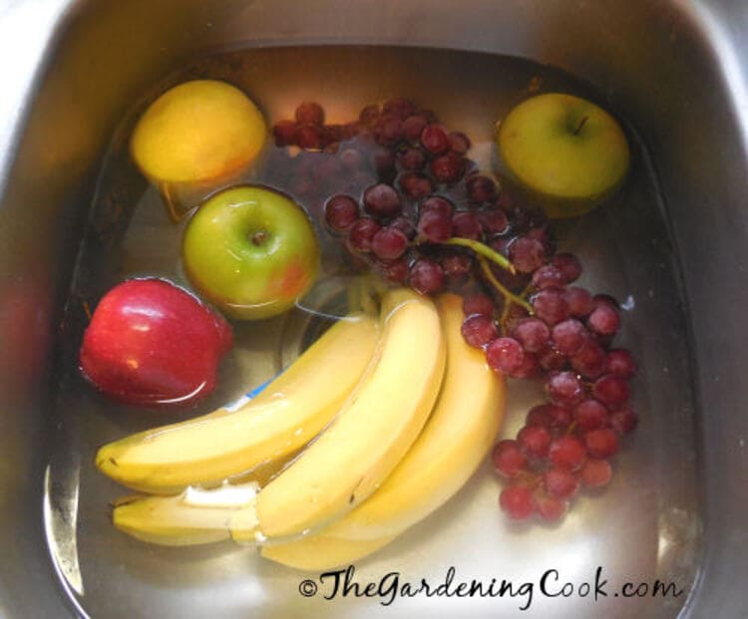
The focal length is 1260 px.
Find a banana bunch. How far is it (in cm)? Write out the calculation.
Pixel: (324, 444)
Opposite edges: (118, 527), (495, 375)
Apparent size = √((495 − 118)² + (527 − 375)²) = 406 px
Actual size ≈ 21.4 cm
Depth = focal length × actual size / apparent size = 1260 × 21.4 / 406 = 66.4 cm
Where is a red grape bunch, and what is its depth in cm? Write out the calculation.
Pixel: (495, 277)
Opposite edges: (315, 104), (611, 471)
Apparent size = √((611 − 315)² + (471 − 104)²) = 471 px
Actual size ≈ 26.2 cm
Depth = focal length × actual size / apparent size = 1260 × 26.2 / 471 = 70.1 cm
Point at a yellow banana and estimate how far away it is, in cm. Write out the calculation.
Pixel: (251, 421)
Opposite edges: (124, 484), (375, 347)
Apparent size = √((375 − 124)² + (484 − 347)²) = 286 px
Actual size ≈ 15.1 cm
Depth = focal length × actual size / apparent size = 1260 × 15.1 / 286 = 66.5 cm
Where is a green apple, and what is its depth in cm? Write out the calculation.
Pixel: (250, 251)
Opposite edges: (190, 219), (311, 284)
Apparent size = √((311 − 190)² + (284 − 219)²) = 137 px
Actual size ≈ 7.5 cm
Depth = focal length × actual size / apparent size = 1260 × 7.5 / 137 = 69.0 cm
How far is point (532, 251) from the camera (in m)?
0.693
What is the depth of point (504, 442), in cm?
69.8
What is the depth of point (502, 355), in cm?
67.6
